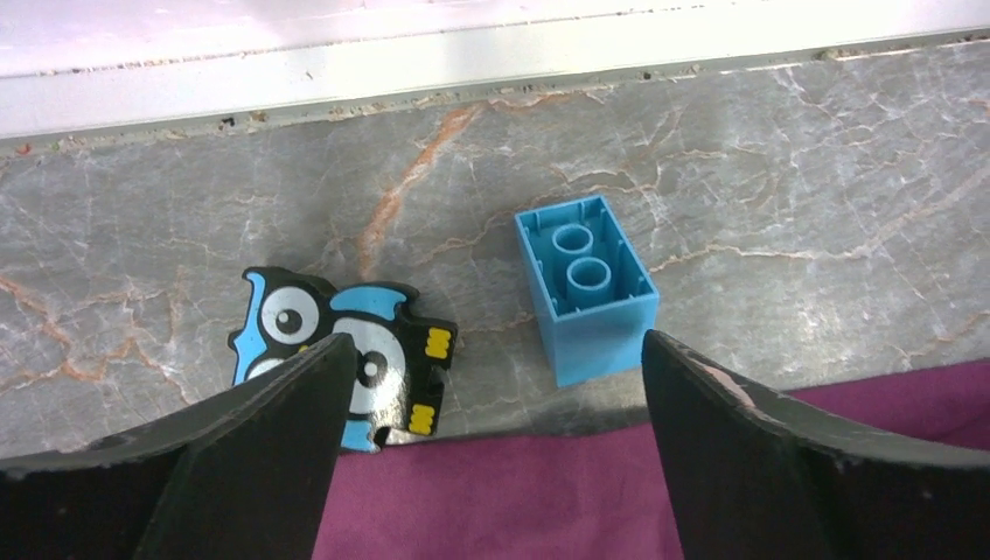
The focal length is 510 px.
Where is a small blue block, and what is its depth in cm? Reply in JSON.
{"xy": [595, 296], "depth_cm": 14.8}
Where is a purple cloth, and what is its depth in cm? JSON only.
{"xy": [496, 496], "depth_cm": 17.7}
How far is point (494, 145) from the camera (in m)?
0.177
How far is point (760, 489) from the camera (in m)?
0.081
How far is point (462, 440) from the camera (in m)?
0.179
